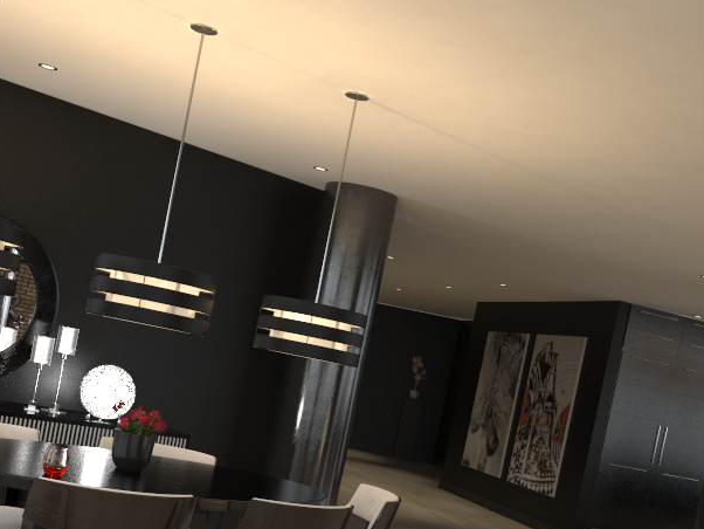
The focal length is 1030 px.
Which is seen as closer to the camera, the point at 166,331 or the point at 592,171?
the point at 592,171

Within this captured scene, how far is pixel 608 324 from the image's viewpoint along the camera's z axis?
1143cm

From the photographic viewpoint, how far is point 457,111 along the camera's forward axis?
204 inches

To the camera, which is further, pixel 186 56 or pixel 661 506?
pixel 661 506

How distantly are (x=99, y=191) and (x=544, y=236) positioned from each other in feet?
11.3

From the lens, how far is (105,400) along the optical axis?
21.3 ft

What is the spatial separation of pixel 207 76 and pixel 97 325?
2.27m

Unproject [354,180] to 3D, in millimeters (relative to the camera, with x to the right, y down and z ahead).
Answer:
(21, -589, 7555)

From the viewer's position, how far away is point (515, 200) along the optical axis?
23.2 feet

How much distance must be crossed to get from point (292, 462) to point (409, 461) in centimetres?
1131

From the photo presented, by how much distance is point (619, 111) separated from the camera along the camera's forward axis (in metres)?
4.65

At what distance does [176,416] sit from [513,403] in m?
6.53

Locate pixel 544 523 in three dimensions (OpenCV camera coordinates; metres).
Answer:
(2.22, 2.97, 11.62)

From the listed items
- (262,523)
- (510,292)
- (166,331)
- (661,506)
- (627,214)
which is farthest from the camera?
(510,292)

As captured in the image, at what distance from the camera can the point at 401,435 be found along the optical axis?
18.7 m

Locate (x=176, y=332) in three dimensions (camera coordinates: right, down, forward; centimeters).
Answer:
(-126, 49, 743)

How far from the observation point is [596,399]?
11.3 meters

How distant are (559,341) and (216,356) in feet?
19.1

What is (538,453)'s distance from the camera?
12.1 meters

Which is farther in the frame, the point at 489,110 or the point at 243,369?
the point at 243,369

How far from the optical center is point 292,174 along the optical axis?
25.7 feet

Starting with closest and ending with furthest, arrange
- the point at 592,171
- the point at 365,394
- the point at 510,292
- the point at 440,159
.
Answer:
the point at 592,171, the point at 440,159, the point at 510,292, the point at 365,394

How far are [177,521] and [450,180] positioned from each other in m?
3.62
